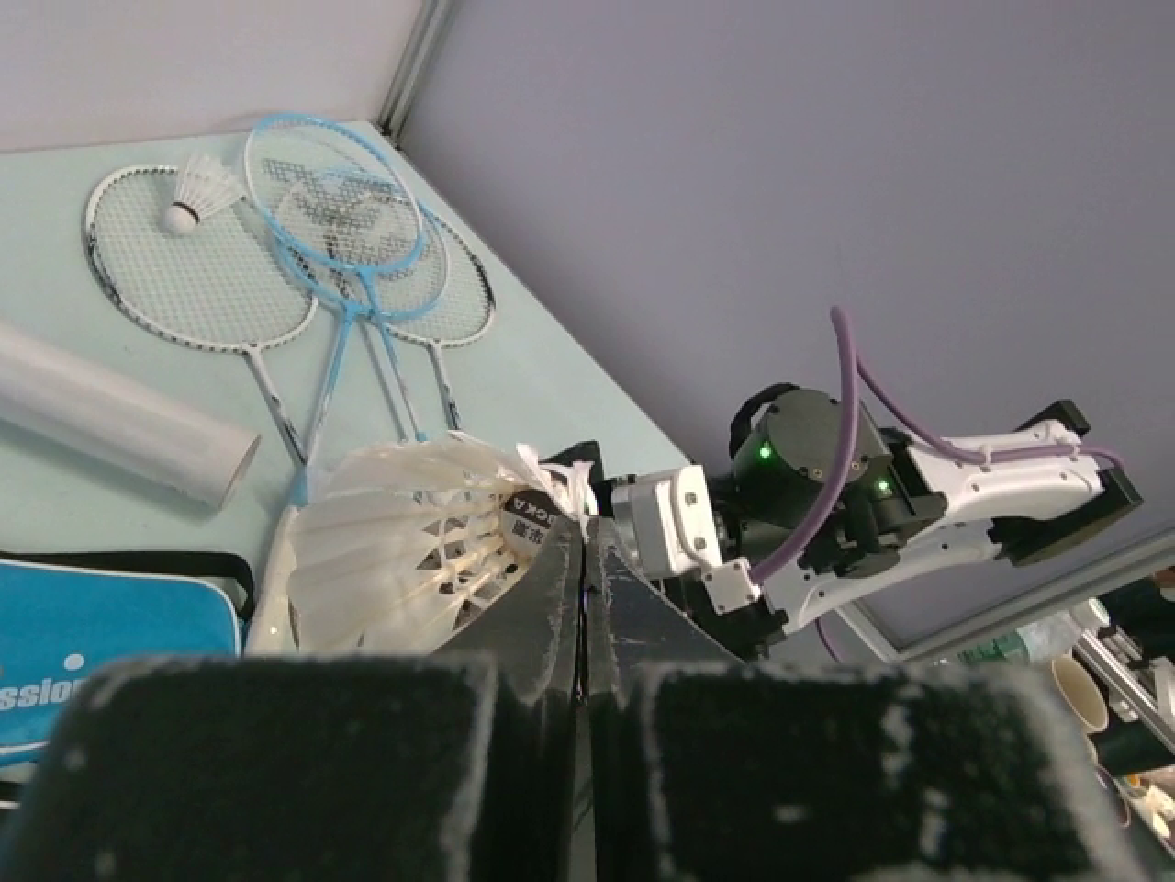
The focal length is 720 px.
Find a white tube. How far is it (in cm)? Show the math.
Location: (59, 395)
Edge pixels: (98, 458), (130, 382)
Apparent size = sqrt((130 - 98)^2 + (458 - 382)^2) = 82 px
True size ≈ 6.0 cm
Depth = focal length * true size / apparent size = 720 * 6.0 / 82 = 52.7 cm
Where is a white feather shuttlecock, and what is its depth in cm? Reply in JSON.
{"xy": [410, 541], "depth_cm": 16.1}
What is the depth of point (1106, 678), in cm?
112.5
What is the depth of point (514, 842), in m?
0.055
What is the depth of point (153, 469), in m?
0.526
